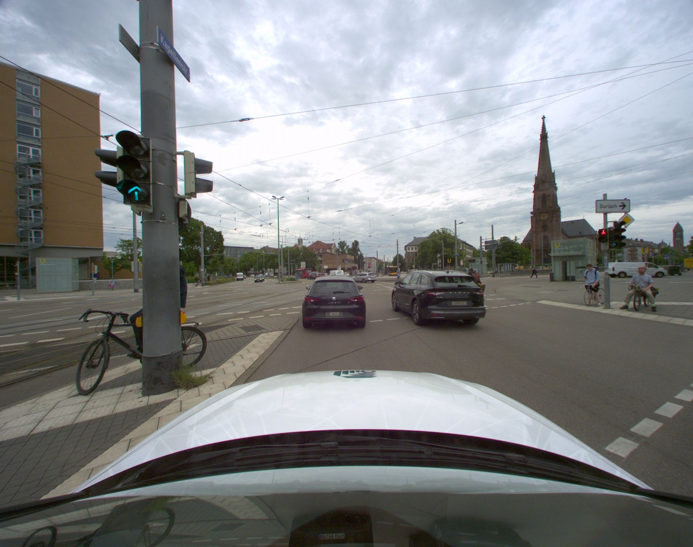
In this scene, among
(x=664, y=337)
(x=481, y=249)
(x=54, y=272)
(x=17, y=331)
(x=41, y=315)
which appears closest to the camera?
(x=664, y=337)

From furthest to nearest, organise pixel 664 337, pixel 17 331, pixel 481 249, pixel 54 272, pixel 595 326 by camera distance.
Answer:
pixel 481 249 → pixel 54 272 → pixel 17 331 → pixel 595 326 → pixel 664 337

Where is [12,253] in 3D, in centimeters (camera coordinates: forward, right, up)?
(4432, -5791, 319)

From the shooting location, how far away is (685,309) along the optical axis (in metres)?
9.12

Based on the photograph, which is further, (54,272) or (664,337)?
(54,272)

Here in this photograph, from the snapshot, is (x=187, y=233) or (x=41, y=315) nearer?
(x=41, y=315)

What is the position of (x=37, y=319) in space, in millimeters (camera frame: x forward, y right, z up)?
(10129, -12260, -1841)

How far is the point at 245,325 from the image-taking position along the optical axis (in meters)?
7.43

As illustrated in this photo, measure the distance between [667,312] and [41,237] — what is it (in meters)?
76.7

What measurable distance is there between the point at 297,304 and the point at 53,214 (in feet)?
208

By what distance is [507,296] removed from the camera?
51.4 ft

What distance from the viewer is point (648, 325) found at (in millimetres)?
7378

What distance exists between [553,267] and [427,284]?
2751cm

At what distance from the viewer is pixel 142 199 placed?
3.09m

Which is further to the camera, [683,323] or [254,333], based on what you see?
[683,323]

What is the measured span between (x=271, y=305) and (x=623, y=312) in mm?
14357

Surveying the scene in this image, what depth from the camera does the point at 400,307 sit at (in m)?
9.65

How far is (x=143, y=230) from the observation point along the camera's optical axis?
3.34 metres

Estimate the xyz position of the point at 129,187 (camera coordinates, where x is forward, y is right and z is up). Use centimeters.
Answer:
(304, -260, 97)

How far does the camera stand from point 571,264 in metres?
26.5

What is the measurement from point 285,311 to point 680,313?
1379 centimetres

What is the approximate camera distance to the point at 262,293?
21585mm

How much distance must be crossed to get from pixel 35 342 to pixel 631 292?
1887 centimetres
